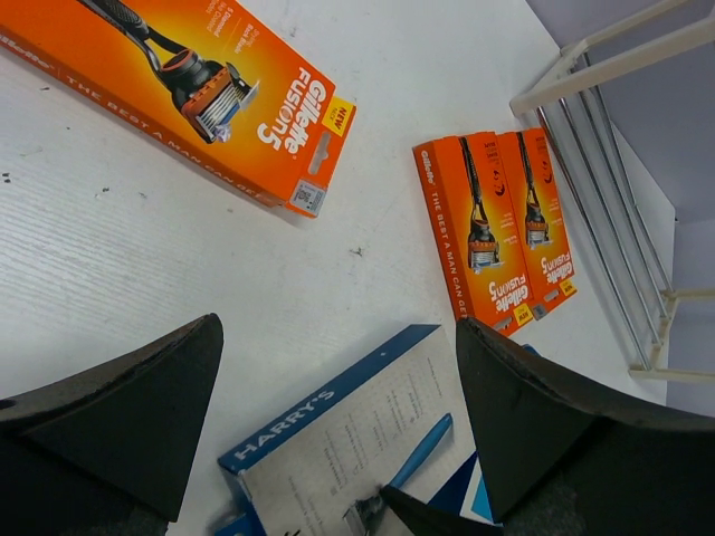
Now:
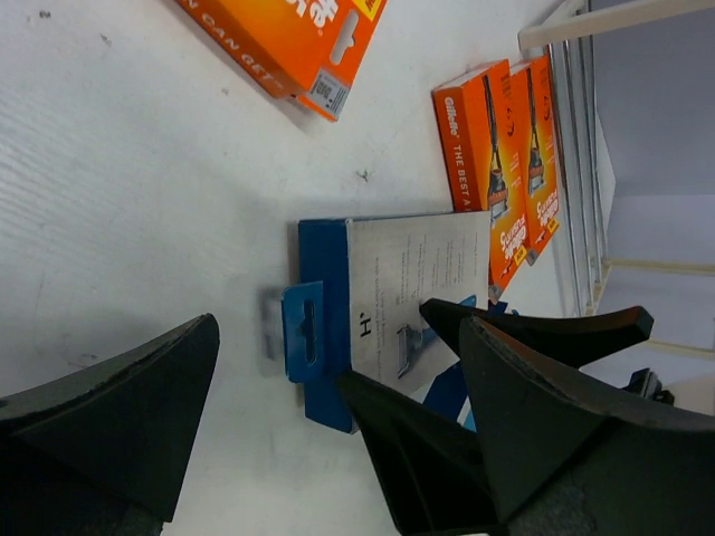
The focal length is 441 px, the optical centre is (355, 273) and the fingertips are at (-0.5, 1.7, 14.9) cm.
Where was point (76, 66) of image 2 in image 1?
[125, 216]
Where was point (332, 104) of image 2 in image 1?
[312, 205]
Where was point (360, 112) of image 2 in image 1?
[348, 202]
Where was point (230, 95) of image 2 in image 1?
[234, 212]
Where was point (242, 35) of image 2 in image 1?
[232, 173]
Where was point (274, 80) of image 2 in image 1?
[263, 197]
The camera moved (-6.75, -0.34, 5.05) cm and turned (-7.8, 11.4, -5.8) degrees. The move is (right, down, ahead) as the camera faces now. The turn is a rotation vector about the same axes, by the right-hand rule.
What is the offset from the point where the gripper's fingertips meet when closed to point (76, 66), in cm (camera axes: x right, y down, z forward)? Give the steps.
Match in image 1: (125, 216)
Lens distortion: small
Corrected for the turn = (125, 216) rotated by (7.8, -11.4, 5.8) degrees = (0, 108)
Parallax in x = 0 - 76 = -76 px
Pixels from centre = 0 - 355 = -355 px
Depth = (focal length * move right - pixels from centre * move ahead) / parallax = (441 * (-6.75) - (-355) * 5.05) / (-76) = (-2976.75 - (-1792.75)) / (-76) = -1184 / (-76) = 15.6 cm
Right of the camera ~ -10.0 cm
Down from the camera ~ -7.5 cm
Offset = (right, down, depth) - fingertips = (-10.0, -7.5, 15.6) - (-0.5, 1.7, 14.9) = (-9.5, -9.2, 0.7) cm
Would the fingertips close on that exact spot? no
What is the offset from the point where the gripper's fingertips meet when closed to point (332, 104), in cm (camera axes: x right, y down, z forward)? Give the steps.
Match in image 1: (312, 205)
Lens distortion: small
Corrected for the turn = (312, 205) rotated by (7.8, -11.4, 5.8) degrees = (228, 129)
Parallax in x = 228 - 332 = -104 px
Pixels from centre = 228 - 355 = -127 px
Depth = (focal length * move right - pixels from centre * move ahead) / parallax = (441 * (-6.75) - (-127) * 5.05) / (-104) = (-2976.75 - (-641.35)) / (-104) = -2335.4 / (-104) = 22.5 cm
Right of the camera = (x - centre x) * depth / focal length = (332 - 355) * 22.5 / 441 = -1.2 cm
Down from the camera = (y - centre y) * depth / focal length = (104 - 273) * 22.5 / 441 = -8.6 cm
Offset = (right, down, depth) - fingertips = (-1.2, -8.6, 22.5) - (-0.5, 1.7, 14.9) = (-0.7, -10.3, 7.6) cm
Would the fingertips close on that exact spot? no
